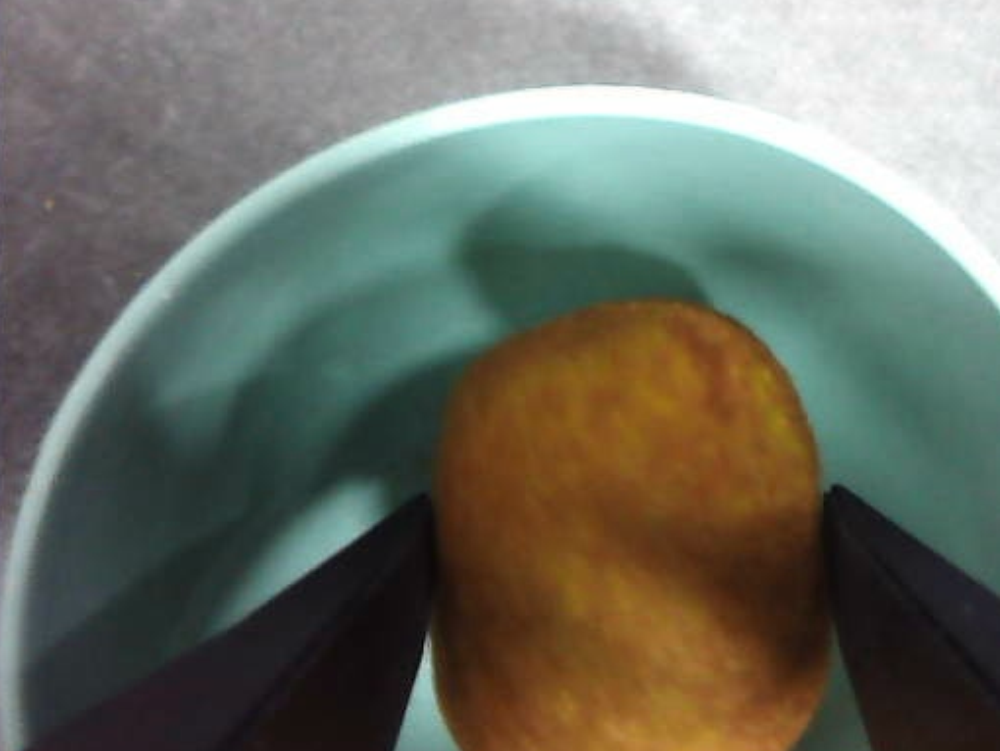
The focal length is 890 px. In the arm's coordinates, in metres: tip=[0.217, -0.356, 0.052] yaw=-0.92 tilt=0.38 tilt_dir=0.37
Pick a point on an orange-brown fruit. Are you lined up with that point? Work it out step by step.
Orange-brown fruit: pixel (630, 518)
Going straight down, the gripper lands at: (641, 517)
Offset right in the picture ≈ -0.004 m
Offset up in the picture ≈ 0.005 m
Picture right, in the arm's axes = (cos(yaw), sin(yaw)) = (cos(-0.92), sin(-0.92)) = (0.606, -0.796)
Picture up, in the arm's axes = (-sin(yaw), cos(yaw)) = (0.796, 0.606)
Move = offset right · picture right + offset up · picture up = -0.004 · (0.606, -0.796) + 0.005 · (0.796, 0.606) = (0.002, 0.006) m
New position = tip + move = (0.217, -0.356) + (0.002, 0.006) = (0.219, -0.350) m
Distance to move = √(0.002² + 0.006²) = 0.006 m
Lined up (within 0.02 m)? 0.006 < 0.02, so yes
